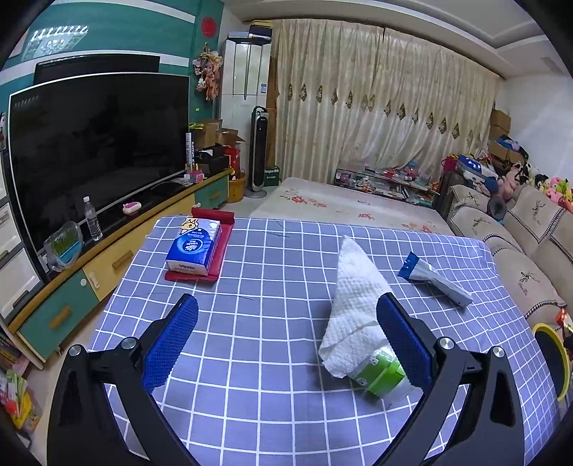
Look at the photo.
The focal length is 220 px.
Please identify which of the green-capped bottle at (383,373) and the surface at (155,303) is nearest the camera.
Answer: the green-capped bottle at (383,373)
The surface at (433,160) or the surface at (138,126): which one is farther away from the camera?
Answer: the surface at (433,160)
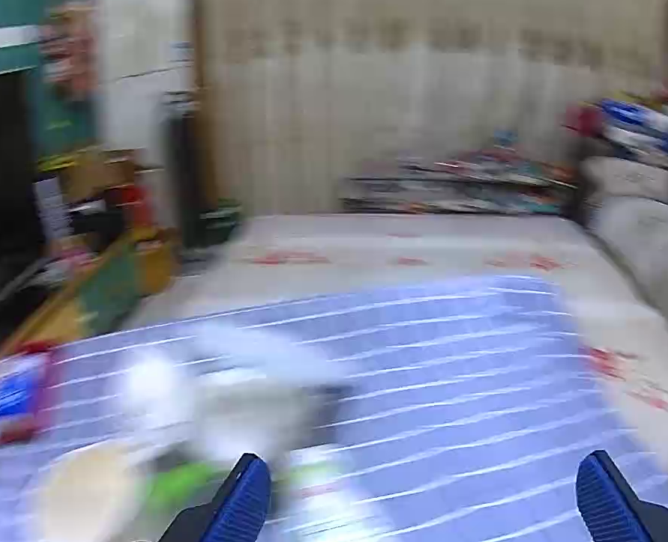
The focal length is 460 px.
Please identify which of the surface at (198,432) and the pale plate at (85,501) is nearest the camera.
Answer: the pale plate at (85,501)
The surface at (466,260) or the counter at (460,373): which one is farther away from the camera?
Answer: the surface at (466,260)
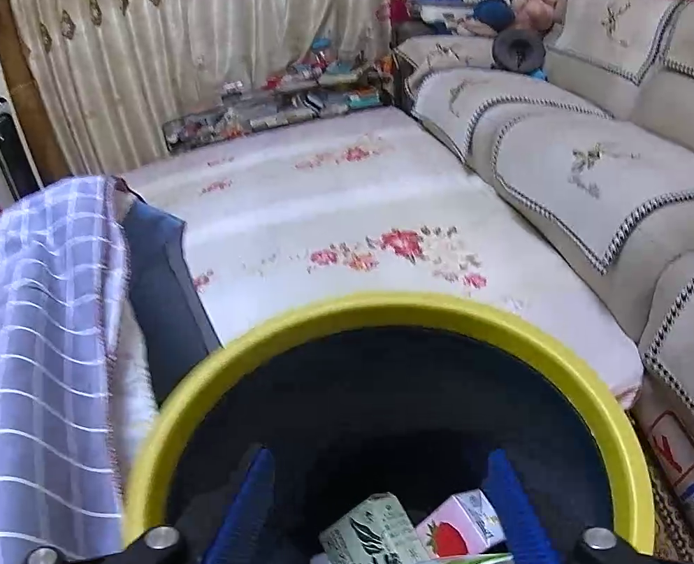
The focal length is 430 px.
Please identify which of the surface at (166,15) and the floral mat at (348,217) is nearest the camera.
Answer: the floral mat at (348,217)
The surface at (581,363) or the yellow-rimmed black bin at (384,323): which one is farther away from the camera?
Answer: the yellow-rimmed black bin at (384,323)
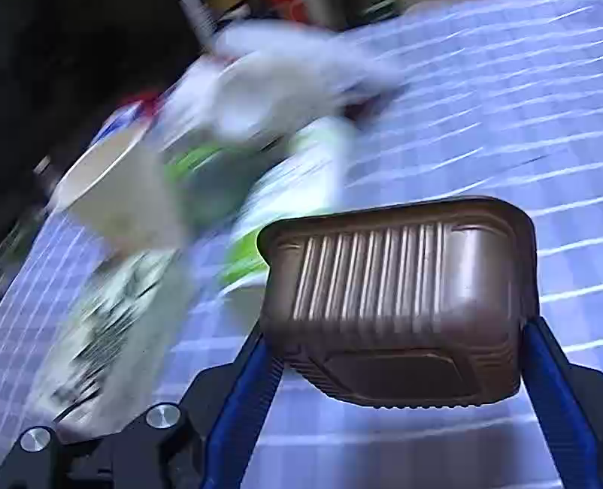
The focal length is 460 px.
Please identify which of the checked tablecloth at (593,201) and the ribbed brown plastic tray at (398,299) is nearest the camera.
Answer: the ribbed brown plastic tray
The surface at (558,351) or the surface at (102,212): which one is farther away from the camera?
Answer: the surface at (102,212)
